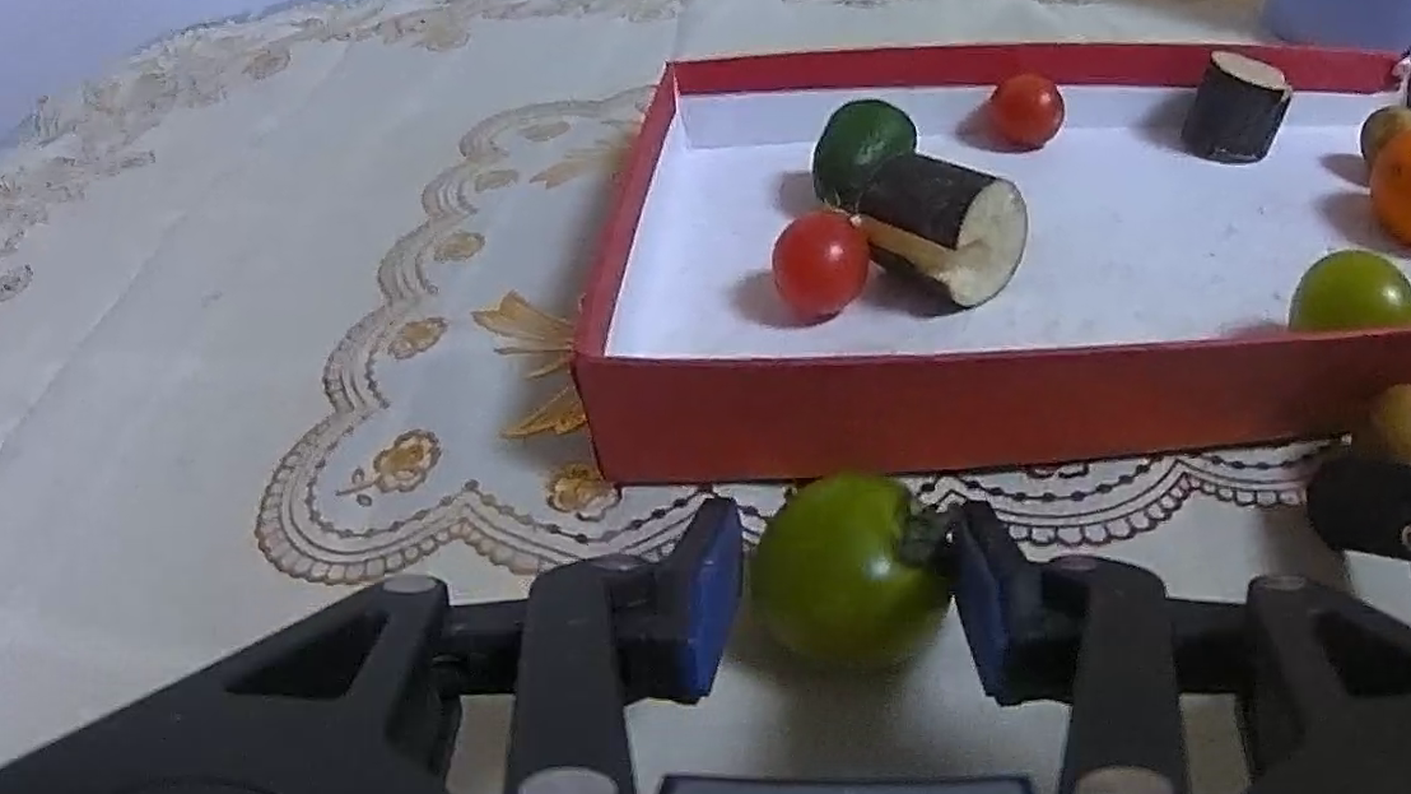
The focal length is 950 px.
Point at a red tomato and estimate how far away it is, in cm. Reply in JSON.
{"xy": [820, 251], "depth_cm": 24.6}
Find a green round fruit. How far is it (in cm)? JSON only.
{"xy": [1351, 286], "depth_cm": 21.1}
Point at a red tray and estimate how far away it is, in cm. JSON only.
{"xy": [1160, 354], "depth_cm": 18.8}
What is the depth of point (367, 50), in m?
0.507
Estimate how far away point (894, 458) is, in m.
0.202
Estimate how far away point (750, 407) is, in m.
0.191
